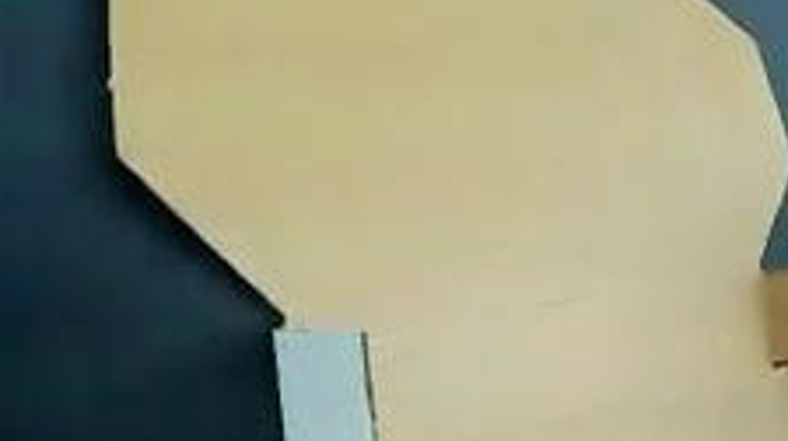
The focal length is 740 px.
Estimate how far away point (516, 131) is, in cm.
21.4
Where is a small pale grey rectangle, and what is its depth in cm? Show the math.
Pixel: (323, 414)
Edges: (281, 423), (368, 414)
Size in pixels = √((368 − 281)² + (423 − 414)²) = 87 px
True size ≈ 2.1 cm
Distance from the camera = focal length × true size / size in pixels = 740 × 2.1 / 87 = 17.9 cm
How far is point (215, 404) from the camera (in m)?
0.16
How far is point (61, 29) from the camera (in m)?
0.16
